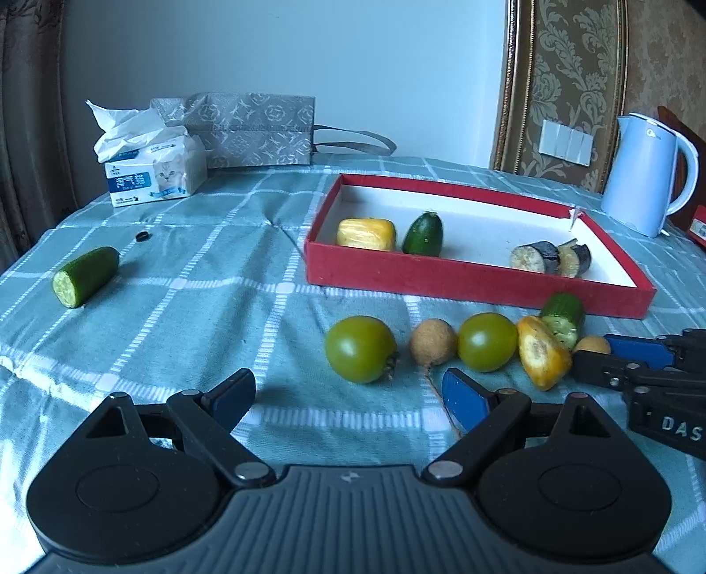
**Is the green tomato at (361, 347) thinner than 5.7 cm across? Return a boolean.**
True

**To drag the tissue pack at (167, 170) across to the green tomato at (361, 347), does it go up or down in the image?**
Down.

**Which way across the photo must the red tray at (484, 222) be dragged so that it reaches the green tomato at (361, 347)? Answer right or left.**
Left.

**Compared to the tissue pack at (167, 170), does the green tomato at (361, 347) lie to the left or the right in this wrist-camera image?**
Right.

**Look at the green tomato at (361, 347). Is the tissue pack at (167, 170) farther from the camera than that, or closer?**
Farther.

**quick depth q: does the red tray at (484, 222) need to go farther from the cam or closer to the cam to get to the green tomato at (361, 347)?**
Closer.

